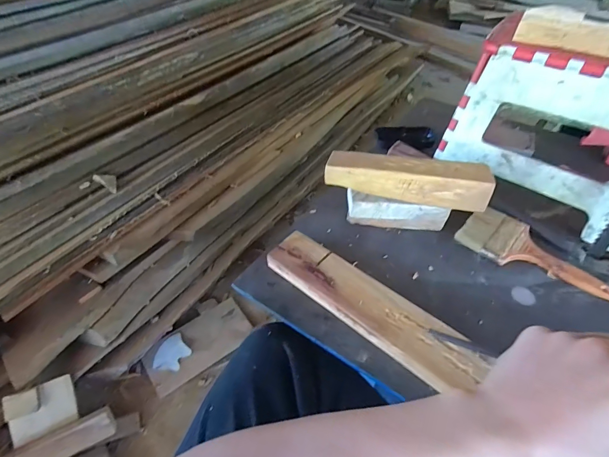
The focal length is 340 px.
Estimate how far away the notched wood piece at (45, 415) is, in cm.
91.8
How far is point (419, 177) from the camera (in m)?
0.436
